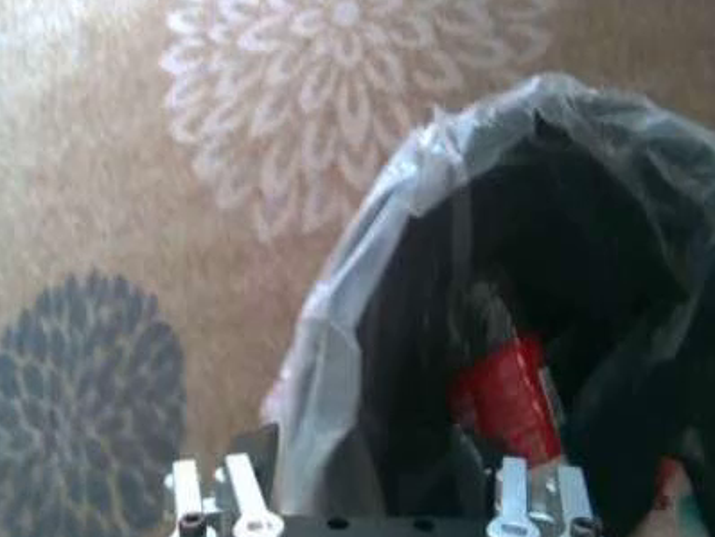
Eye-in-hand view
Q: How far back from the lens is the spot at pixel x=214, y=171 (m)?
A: 0.667 metres
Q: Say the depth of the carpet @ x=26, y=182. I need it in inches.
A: 27.1 inches
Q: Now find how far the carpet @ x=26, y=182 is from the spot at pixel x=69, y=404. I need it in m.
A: 0.227 metres
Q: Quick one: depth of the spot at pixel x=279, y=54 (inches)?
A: 27.8 inches
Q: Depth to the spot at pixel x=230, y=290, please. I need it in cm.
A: 62.4 centimetres
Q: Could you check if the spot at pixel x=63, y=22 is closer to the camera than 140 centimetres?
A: yes
